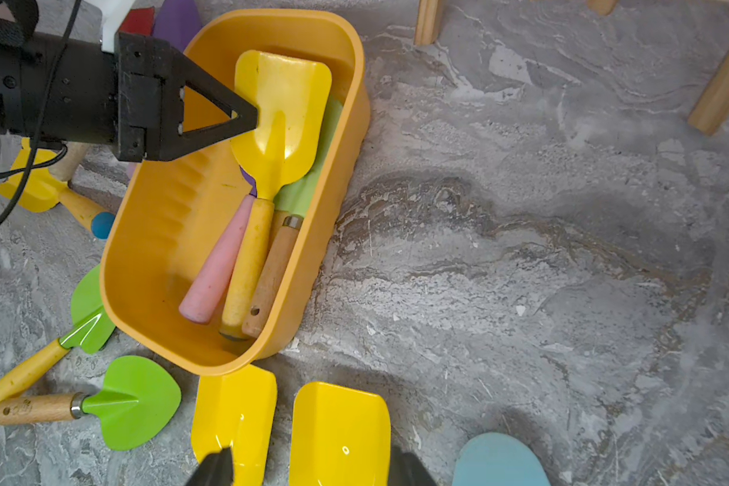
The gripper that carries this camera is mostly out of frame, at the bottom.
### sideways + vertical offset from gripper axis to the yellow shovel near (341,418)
Right: 17 mm, down: 123 mm

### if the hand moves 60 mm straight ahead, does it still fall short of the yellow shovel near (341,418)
Yes

